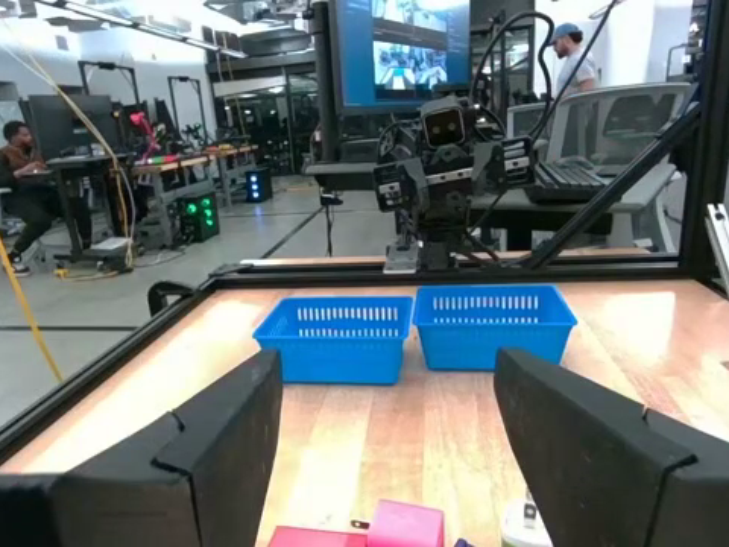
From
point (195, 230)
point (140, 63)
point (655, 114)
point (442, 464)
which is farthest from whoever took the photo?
point (140, 63)

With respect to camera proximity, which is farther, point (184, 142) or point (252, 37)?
point (252, 37)

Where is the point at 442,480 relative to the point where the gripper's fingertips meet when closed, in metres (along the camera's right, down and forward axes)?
(0.050, 0.127, 0.240)

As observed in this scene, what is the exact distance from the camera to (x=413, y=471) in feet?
1.187

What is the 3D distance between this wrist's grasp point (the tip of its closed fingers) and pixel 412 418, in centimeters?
33.5

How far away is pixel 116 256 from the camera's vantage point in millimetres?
4109

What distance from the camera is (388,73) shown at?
1.241 metres

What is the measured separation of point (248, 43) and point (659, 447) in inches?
239.96

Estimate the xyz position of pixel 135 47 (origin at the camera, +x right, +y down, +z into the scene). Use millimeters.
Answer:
(-2444, -2410, 5130)

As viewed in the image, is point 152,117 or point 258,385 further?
point 152,117

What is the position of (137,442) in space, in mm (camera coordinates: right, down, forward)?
(-30, 23, 64)

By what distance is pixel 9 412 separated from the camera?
6.756 ft

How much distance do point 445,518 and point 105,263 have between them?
4.442 metres

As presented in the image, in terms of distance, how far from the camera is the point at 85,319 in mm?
3091

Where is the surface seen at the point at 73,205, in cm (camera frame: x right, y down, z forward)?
(-243.7, -56.6, 399.0)

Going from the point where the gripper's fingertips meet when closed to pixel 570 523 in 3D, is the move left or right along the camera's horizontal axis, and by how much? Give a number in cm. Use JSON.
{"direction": "right", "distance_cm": 2.8}

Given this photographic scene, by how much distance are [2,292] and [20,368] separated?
5.504 ft

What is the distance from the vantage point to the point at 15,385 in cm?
230.5

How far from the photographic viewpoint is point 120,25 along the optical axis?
4.917m

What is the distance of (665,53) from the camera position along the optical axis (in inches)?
189.35

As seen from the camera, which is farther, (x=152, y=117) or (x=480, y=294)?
(x=152, y=117)

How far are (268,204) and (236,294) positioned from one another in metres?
4.939

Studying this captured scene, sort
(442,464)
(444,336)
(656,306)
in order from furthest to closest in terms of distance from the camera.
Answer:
1. (656,306)
2. (444,336)
3. (442,464)

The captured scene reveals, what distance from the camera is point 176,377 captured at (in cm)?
52.0

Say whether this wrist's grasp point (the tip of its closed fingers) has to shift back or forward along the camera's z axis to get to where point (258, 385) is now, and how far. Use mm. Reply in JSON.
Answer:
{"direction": "back", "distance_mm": 25}

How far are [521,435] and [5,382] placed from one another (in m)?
2.918

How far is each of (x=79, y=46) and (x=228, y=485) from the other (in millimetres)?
6123
